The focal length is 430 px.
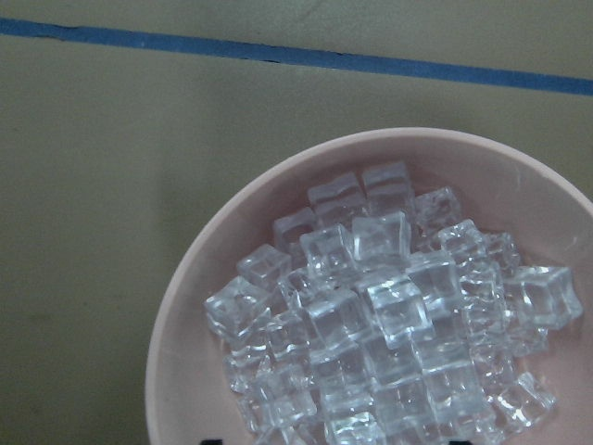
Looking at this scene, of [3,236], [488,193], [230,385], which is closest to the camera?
[488,193]

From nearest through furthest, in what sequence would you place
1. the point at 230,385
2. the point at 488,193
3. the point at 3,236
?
the point at 488,193, the point at 230,385, the point at 3,236

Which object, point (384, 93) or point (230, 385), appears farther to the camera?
point (384, 93)

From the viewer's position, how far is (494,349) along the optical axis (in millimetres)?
212

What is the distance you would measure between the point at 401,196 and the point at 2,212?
0.23 meters

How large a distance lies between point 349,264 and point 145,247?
131 mm

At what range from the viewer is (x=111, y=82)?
0.845 feet

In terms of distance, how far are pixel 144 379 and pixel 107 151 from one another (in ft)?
0.46

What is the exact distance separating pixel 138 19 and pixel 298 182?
15.9cm

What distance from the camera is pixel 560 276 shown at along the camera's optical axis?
197mm

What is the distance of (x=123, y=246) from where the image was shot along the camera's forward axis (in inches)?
10.19

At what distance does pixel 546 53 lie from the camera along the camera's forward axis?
264 mm

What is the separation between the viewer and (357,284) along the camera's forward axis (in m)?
0.20

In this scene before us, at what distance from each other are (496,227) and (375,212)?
2.50 inches

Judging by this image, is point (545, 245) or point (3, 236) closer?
point (545, 245)

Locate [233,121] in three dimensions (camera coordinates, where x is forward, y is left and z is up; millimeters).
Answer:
(260, 39, 60)

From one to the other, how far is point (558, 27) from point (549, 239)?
154 millimetres

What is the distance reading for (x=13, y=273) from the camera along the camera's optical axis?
25.7 centimetres

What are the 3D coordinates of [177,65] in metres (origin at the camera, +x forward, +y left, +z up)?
(0.258, 0.073, 0.094)

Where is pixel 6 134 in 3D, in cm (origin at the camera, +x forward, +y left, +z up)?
(25.6, 17.5, 5.2)

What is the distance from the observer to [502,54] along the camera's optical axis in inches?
10.38

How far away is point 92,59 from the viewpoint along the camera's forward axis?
0.843 feet

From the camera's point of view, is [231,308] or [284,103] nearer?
[231,308]
